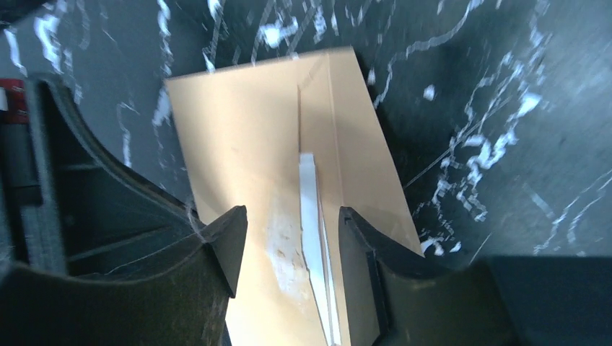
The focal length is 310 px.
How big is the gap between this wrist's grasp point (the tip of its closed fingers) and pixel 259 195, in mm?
48

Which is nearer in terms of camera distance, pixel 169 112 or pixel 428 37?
pixel 428 37

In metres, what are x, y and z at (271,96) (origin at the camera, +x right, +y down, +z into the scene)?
(-0.019, -0.043, 0.168)

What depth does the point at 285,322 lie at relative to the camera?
0.22m

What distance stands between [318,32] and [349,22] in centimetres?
1.6

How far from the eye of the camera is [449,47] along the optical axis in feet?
0.42

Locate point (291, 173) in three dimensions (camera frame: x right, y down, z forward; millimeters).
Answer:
(-8, -2, 177)

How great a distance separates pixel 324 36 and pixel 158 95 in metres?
0.12

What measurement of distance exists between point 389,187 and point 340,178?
2.6 centimetres

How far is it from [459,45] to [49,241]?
18.5 centimetres

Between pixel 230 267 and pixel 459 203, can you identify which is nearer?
pixel 230 267

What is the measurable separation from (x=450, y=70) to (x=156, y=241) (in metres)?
0.16

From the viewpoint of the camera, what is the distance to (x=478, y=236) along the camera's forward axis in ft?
0.48

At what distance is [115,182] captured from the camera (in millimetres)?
146

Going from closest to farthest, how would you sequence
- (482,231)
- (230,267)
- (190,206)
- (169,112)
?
(230,267), (482,231), (169,112), (190,206)

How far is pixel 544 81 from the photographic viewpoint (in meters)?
0.12

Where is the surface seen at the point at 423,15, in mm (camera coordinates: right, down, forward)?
(48, -66, 128)

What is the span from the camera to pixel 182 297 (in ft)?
0.24

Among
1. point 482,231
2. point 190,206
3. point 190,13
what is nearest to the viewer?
point 482,231

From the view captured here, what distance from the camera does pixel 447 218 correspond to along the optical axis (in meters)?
0.15

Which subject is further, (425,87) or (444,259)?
(444,259)

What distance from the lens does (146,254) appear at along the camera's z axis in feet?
0.53

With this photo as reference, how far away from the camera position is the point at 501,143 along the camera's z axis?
0.425ft

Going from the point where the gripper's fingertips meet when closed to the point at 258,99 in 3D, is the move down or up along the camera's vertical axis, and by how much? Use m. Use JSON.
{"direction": "up", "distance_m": 0.060}

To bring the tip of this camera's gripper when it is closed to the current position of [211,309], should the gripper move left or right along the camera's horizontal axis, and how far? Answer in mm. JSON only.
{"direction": "left", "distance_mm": 21}

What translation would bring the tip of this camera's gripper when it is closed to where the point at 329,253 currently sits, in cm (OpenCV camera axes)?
(2.1, 2.8, 3.5)

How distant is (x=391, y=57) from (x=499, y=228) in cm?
9.1
